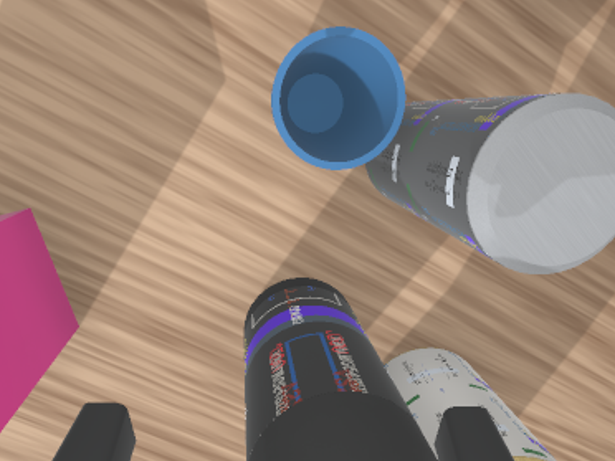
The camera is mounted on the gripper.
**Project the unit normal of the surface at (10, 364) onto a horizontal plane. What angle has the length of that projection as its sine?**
90°

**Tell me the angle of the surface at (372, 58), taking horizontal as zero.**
85°

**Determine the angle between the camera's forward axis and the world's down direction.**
15°

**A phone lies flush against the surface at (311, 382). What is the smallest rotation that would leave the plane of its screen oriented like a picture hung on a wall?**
0°

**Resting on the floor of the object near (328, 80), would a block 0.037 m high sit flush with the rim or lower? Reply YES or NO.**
YES

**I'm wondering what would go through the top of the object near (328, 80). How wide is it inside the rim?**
0.046 m

